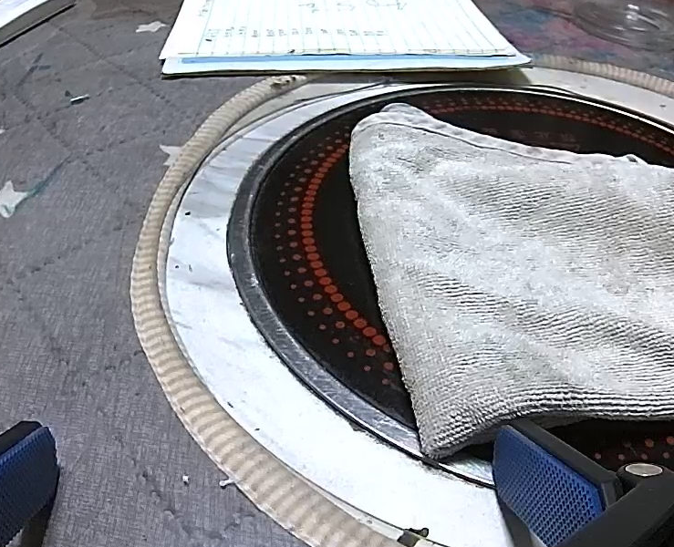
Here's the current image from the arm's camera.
Which object, the point at (655, 322) or the point at (115, 149), has more distance to the camera? -> The point at (115, 149)
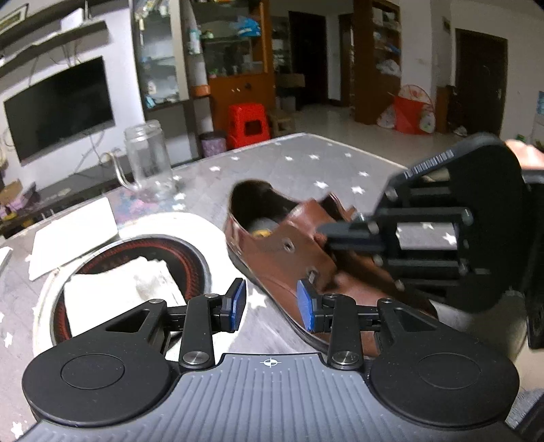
Which object, the point at (298, 119) or the point at (88, 179), has more distance to the camera? -> The point at (298, 119)
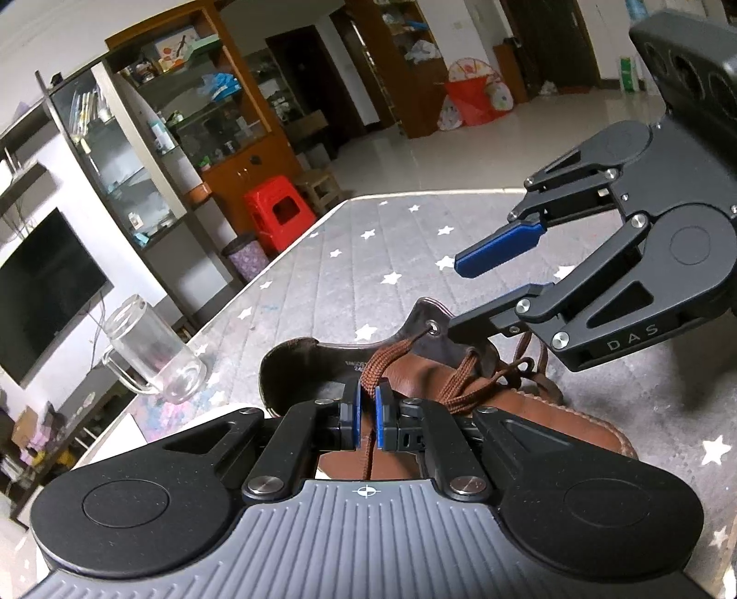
Which object, the point at (311, 390) or the point at (267, 475), has more distance to the camera? -> The point at (311, 390)
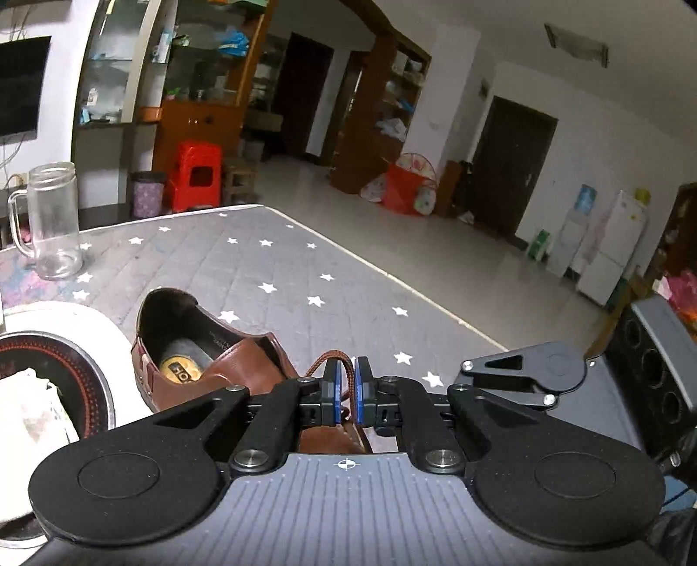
Which object, the point at (188, 439) or the point at (153, 173), has more distance to the camera? -> The point at (153, 173)
